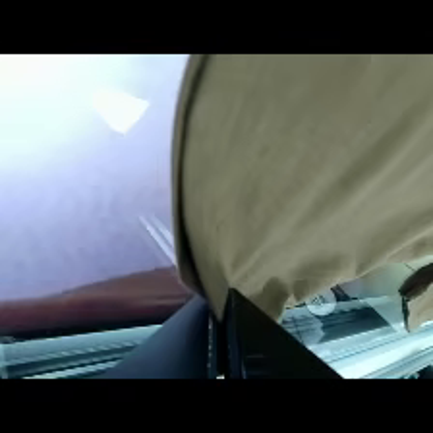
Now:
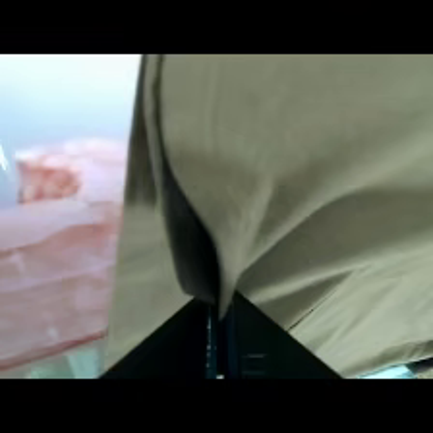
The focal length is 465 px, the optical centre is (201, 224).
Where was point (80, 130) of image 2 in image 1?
out of view
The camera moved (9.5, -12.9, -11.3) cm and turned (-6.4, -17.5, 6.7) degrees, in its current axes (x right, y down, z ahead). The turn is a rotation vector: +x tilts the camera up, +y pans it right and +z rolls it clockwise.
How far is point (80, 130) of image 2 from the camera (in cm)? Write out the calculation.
In image 1: out of view, so can't triangulate
Depth ≈ 15.2 cm
